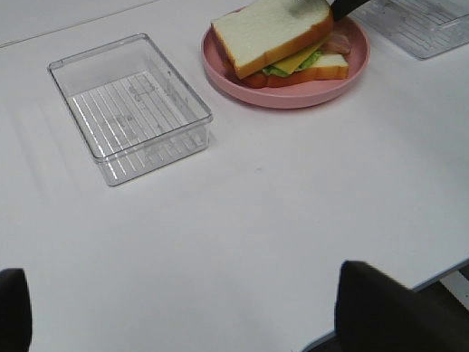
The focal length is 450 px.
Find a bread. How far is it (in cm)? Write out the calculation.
Pixel: (259, 34)
Edges: (225, 50), (326, 1)
Size in the image = sqrt((326 - 225)^2 + (50 - 1)^2) = 112 px
True size: about 13.8 cm
Depth = focal length * true size / size in the image = 450 * 13.8 / 112 = 55.4 cm
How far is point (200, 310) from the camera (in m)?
0.376
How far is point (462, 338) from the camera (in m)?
0.080
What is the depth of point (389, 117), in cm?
51.3
